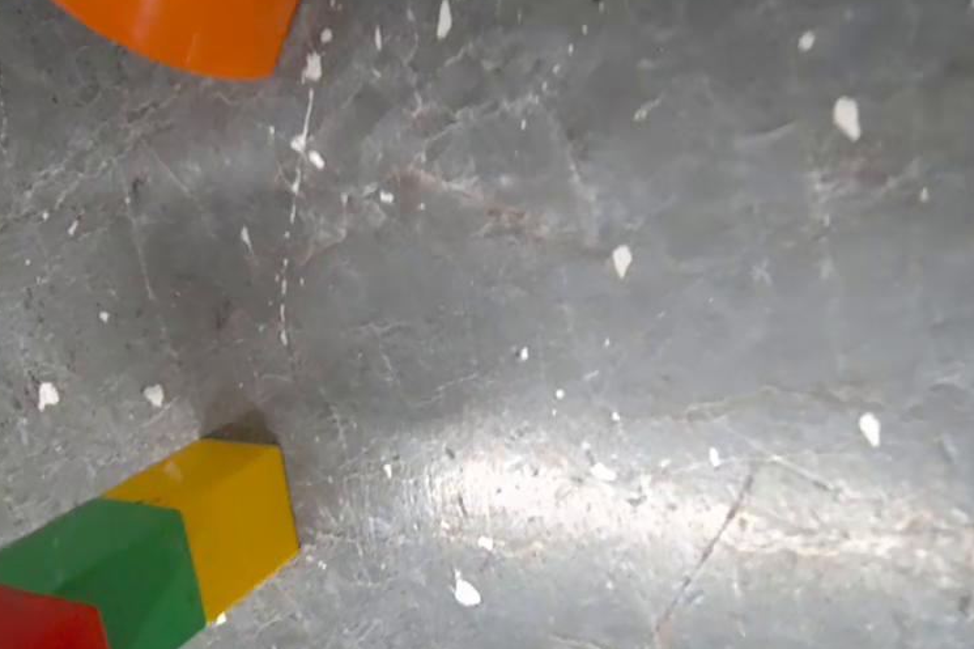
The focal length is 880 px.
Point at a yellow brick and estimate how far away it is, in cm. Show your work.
Pixel: (220, 482)
Edges: (178, 454), (273, 572)
Size in the image = √((273 - 178)² + (572 - 454)²) = 151 px
Real size ≈ 4.0 cm
Distance from the camera = focal length · real size / size in the image = 880 · 4.0 / 151 = 23.3 cm
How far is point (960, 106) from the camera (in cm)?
15.2
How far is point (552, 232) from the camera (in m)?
0.194
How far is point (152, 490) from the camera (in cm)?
23.2
